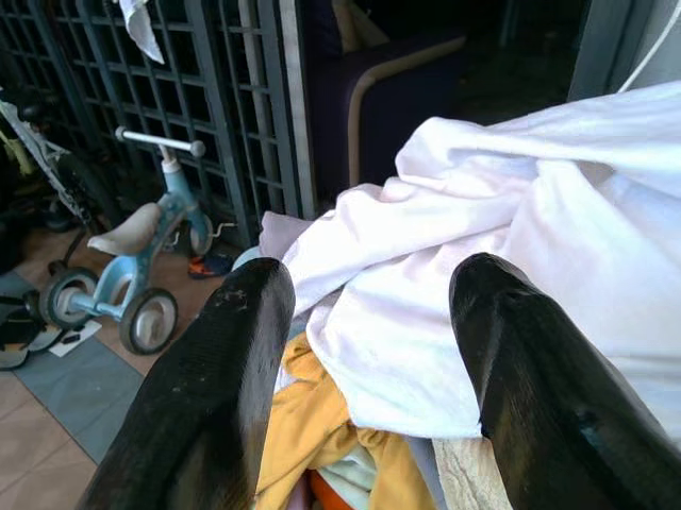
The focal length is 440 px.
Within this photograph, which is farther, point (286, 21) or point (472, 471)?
point (286, 21)

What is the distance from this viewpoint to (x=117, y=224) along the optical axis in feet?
4.103

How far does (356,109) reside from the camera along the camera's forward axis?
4.418 feet

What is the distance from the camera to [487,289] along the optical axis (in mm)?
83

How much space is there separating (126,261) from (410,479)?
1066 mm

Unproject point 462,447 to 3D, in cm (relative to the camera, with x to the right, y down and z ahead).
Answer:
(5.8, 9.6, 21.3)

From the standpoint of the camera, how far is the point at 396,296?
0.245 meters

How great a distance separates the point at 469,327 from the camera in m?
0.093

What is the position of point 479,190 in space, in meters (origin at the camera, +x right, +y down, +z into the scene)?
(0.081, -0.038, 0.258)

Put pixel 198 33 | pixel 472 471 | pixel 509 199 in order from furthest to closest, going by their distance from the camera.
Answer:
pixel 198 33 → pixel 509 199 → pixel 472 471

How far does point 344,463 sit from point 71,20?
5.268 feet

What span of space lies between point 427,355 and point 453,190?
10.5cm

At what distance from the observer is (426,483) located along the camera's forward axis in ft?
0.777

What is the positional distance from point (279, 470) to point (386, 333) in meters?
0.110

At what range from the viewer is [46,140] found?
132.1cm

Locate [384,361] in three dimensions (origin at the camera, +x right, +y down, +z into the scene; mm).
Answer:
(22, 59, 236)

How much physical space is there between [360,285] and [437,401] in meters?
0.080

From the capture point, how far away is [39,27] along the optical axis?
4.553 feet

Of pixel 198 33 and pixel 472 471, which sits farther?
pixel 198 33

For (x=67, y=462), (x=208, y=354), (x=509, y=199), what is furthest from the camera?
(x=67, y=462)

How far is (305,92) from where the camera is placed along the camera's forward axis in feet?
3.804

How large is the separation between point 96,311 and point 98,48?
82.5 cm

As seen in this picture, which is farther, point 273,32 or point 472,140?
point 273,32
